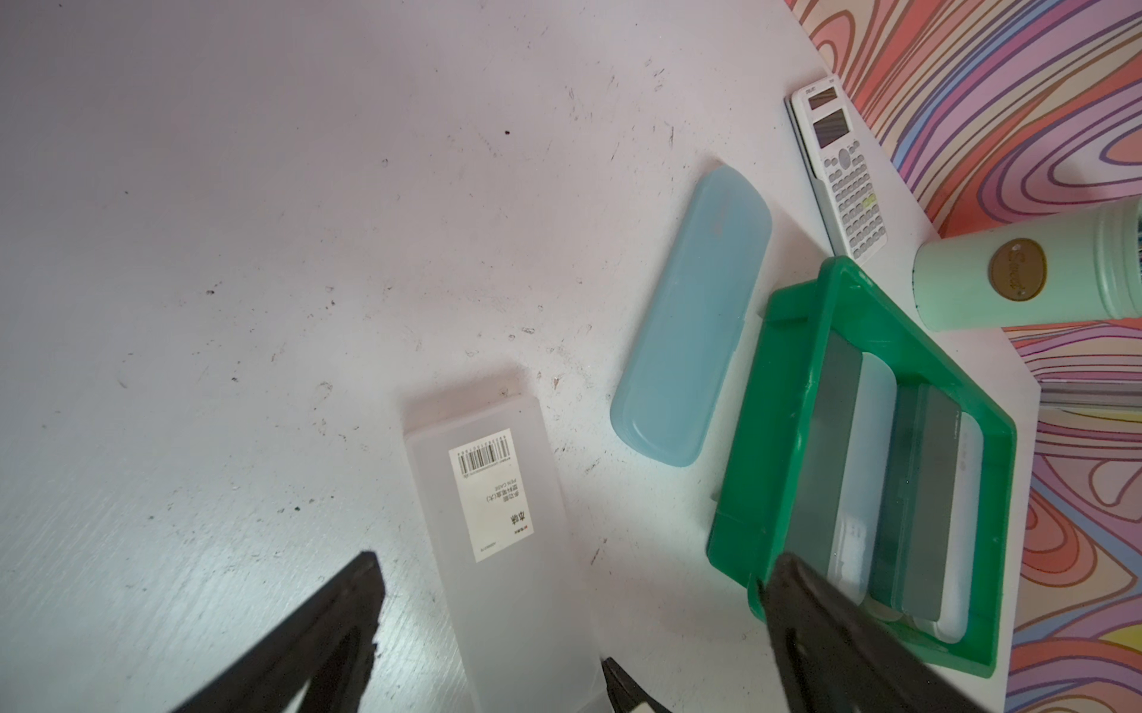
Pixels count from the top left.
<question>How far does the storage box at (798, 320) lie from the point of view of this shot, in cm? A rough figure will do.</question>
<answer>Approximately 31 centimeters.</answer>
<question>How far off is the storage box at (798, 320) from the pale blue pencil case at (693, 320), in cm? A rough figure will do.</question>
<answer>approx 9 centimeters</answer>
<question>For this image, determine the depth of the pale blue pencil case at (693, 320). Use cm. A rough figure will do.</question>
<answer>29 centimeters, roughly.</answer>
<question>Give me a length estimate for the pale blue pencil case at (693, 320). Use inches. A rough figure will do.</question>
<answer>around 9 inches</answer>
